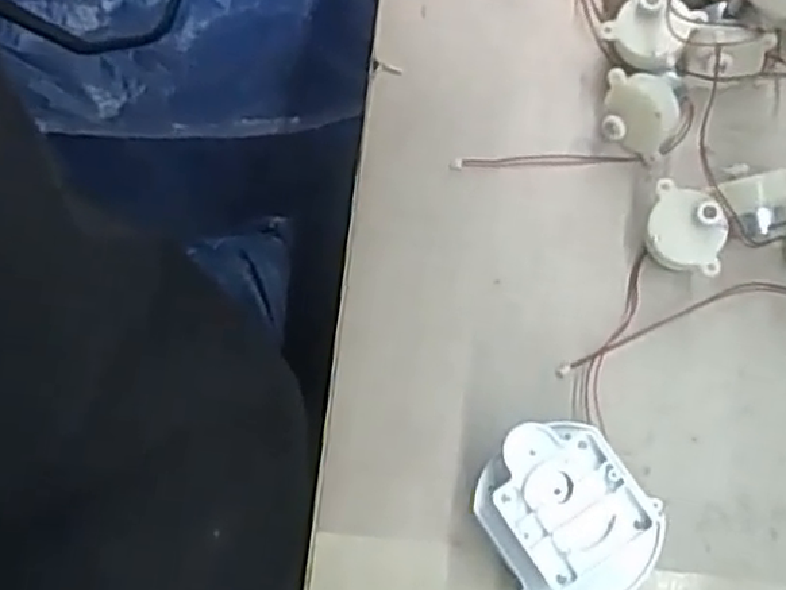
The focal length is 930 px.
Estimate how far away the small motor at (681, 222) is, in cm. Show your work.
Edges: (698, 189), (675, 272)
Physical size ≈ 3.6 cm
Size in pixels = √((698 - 675)² + (272 - 189)²) = 86 px
Depth = focal length × physical size / size in pixels = 930 × 3.6 / 86 = 38.9 cm
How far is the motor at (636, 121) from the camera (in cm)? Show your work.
Edges: (645, 72), (646, 163)
Physical size ≈ 3.9 cm
Size in pixels = √((646 - 645)² + (163 - 72)²) = 91 px
Depth = focal length × physical size / size in pixels = 930 × 3.9 / 91 = 39.9 cm
